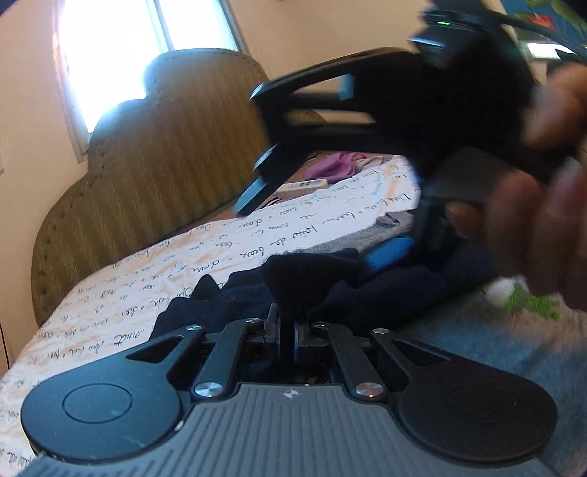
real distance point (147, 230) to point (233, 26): 1.371 metres.
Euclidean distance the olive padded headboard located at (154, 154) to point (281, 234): 0.727 metres.
